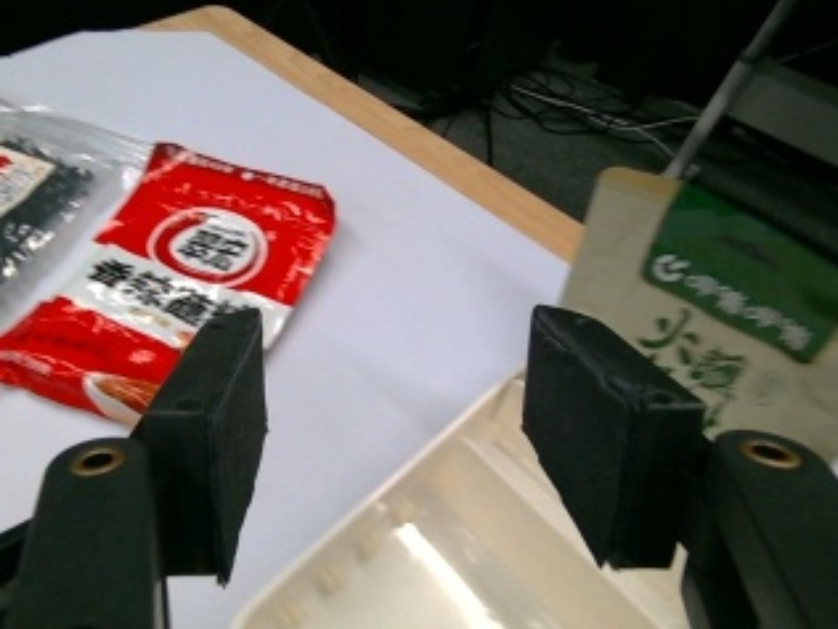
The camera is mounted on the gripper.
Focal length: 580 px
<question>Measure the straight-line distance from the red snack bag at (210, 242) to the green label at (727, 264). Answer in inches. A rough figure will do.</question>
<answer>12</answer>
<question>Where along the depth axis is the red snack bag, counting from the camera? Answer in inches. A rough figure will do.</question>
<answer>16</answer>
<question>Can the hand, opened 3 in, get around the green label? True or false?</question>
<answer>true</answer>
